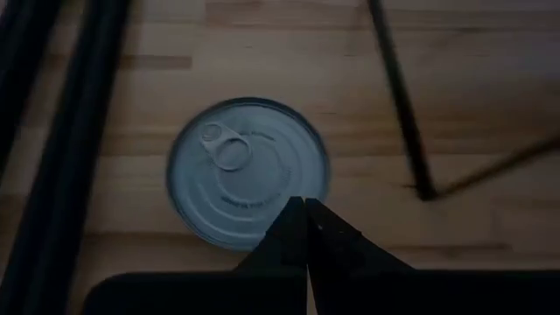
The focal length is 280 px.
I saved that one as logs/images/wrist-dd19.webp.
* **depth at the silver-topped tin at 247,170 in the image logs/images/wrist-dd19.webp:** 14.9 centimeters
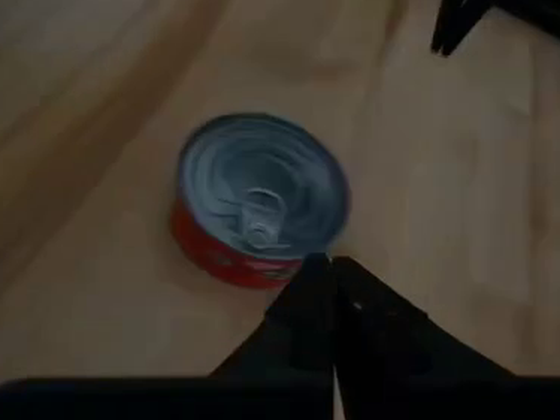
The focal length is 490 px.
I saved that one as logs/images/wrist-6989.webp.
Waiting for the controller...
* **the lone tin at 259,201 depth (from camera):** 22.9 centimeters
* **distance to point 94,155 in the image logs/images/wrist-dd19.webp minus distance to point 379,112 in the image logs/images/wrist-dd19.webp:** -2.7 centimeters
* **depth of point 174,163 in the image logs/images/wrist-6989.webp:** 26.2 centimeters
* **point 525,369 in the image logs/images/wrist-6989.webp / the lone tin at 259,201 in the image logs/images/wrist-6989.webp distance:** 16.9 centimeters
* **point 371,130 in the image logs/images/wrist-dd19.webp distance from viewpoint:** 19.9 centimeters
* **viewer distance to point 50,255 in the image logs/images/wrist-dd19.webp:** 14.7 centimeters
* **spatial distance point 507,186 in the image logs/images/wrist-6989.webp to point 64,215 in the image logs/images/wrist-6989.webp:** 28.3 centimeters
